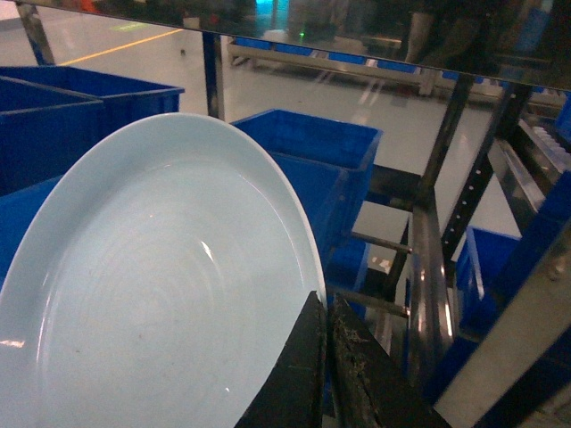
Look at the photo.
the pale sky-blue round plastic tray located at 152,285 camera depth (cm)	15.6
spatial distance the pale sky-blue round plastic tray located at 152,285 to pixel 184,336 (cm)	3.0
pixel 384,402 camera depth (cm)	6.3
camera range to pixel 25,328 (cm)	16.6
